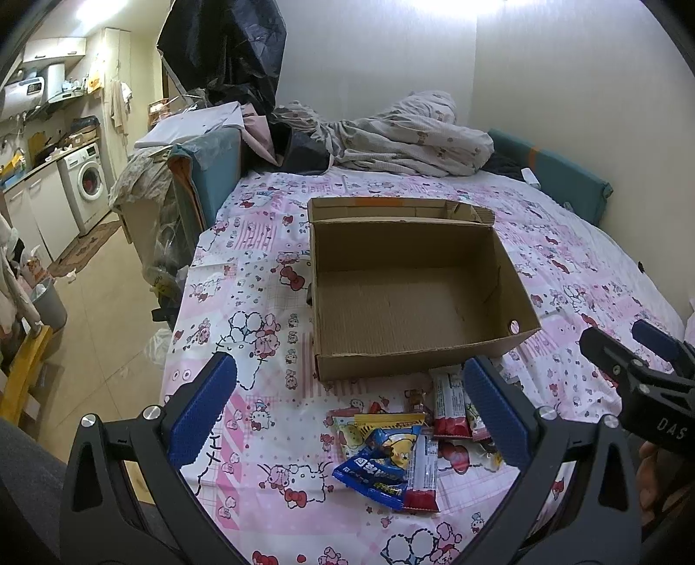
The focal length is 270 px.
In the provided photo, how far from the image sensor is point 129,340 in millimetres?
854

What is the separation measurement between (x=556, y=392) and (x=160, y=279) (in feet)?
3.075

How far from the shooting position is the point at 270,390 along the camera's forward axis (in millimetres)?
293

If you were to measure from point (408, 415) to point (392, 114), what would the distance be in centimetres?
128.8

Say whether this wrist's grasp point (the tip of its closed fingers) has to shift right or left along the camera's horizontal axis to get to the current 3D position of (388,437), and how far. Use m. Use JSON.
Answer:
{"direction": "right", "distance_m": 0.036}

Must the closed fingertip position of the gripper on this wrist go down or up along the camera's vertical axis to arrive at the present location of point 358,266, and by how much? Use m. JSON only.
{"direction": "up", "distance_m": 0.054}

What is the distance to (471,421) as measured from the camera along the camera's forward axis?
249 mm

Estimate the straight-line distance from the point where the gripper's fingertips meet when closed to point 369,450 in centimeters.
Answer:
17.0

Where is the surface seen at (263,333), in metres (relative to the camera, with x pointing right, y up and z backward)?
(-0.123, -0.079, -0.367)

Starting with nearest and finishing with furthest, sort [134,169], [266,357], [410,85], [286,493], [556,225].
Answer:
[286,493] → [266,357] → [134,169] → [556,225] → [410,85]

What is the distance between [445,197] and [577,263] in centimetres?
46.9

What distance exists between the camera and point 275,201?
26.04 inches

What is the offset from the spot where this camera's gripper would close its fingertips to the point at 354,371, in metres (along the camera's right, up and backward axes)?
(0.006, -0.070, -0.160)

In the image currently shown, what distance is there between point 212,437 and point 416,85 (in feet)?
6.465

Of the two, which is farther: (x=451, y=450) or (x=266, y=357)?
(x=266, y=357)

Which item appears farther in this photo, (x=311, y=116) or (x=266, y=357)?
(x=311, y=116)

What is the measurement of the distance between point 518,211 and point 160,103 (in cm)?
390.4

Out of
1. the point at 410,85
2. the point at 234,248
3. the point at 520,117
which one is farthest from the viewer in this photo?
the point at 410,85

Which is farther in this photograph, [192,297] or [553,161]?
[553,161]

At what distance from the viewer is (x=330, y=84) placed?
1358mm

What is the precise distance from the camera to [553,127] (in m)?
0.936

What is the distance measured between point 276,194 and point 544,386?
76.4 centimetres

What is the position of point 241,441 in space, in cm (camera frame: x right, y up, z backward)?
(-11.9, -18.0, -23.9)

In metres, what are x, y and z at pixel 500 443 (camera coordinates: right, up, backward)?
(0.052, -0.056, -0.068)

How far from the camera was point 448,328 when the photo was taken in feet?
1.229

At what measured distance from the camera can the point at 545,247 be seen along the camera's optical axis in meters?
0.599

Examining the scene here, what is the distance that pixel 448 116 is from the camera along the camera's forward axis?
1123mm
